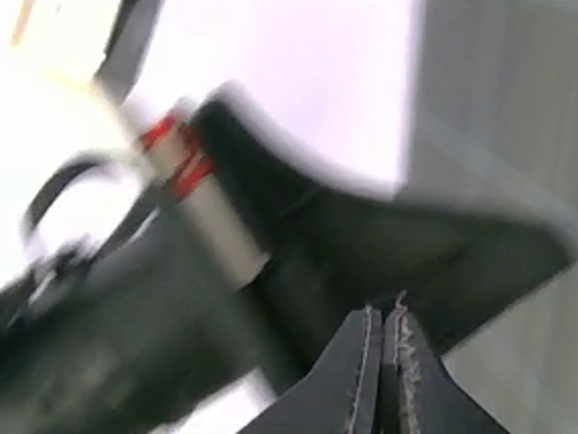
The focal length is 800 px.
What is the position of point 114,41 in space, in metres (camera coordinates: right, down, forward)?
(-0.047, -0.048, 0.228)

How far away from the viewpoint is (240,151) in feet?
0.756

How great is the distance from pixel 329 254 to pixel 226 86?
0.393 meters

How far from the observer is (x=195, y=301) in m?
0.221

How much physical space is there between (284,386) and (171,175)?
0.065 m

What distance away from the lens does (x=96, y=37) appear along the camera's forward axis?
22.5cm

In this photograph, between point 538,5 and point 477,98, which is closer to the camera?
point 538,5

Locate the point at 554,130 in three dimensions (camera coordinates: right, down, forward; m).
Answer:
(0.138, -0.045, 0.401)

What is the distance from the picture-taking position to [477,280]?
239mm

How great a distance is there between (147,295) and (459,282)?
3.60 inches

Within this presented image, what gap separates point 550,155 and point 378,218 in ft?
0.674

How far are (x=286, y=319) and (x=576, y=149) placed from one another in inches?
8.73

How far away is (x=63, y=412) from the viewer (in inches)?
8.94

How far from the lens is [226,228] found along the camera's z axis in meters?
0.221

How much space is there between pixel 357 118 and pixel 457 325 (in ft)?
1.360

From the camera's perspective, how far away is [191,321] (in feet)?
0.730

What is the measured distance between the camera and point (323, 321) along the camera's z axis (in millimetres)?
227

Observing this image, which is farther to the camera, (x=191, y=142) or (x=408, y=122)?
(x=408, y=122)

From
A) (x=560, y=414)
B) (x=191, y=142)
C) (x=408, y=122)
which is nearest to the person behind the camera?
(x=191, y=142)

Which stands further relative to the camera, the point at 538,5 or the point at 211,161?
the point at 538,5

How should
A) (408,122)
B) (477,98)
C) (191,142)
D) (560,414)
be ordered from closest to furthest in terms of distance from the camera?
(191,142) < (560,414) < (477,98) < (408,122)

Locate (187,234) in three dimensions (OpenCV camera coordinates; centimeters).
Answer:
(-2.6, 0.5, 21.7)

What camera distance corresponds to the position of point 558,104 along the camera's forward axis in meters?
0.396
